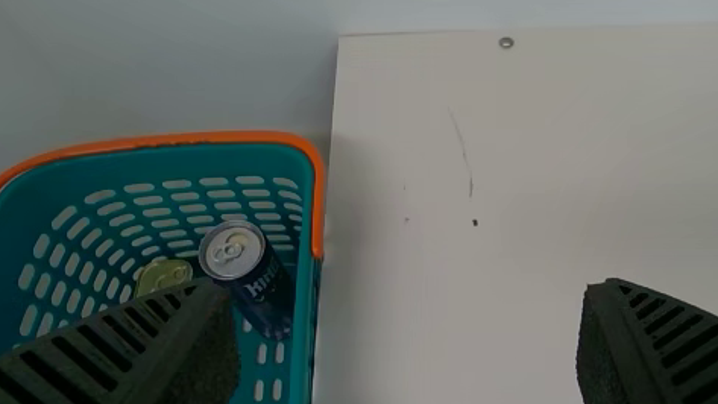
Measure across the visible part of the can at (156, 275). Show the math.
Physical span ≈ 5.3 cm
Edges: (137, 281), (189, 265)
Span in the image = sqrt((189 - 137)^2 + (281 - 265)^2) = 54 px
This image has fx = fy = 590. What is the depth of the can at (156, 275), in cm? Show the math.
Distance from the camera = focal length * physical span / span in the image = 590 * 5.3 / 54 = 57.9 cm
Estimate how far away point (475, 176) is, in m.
0.521
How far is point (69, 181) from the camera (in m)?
0.501
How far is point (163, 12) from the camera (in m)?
0.564
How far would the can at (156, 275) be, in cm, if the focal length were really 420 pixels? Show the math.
Distance from the camera = focal length * physical span / span in the image = 420 * 5.3 / 54 = 41.2 cm
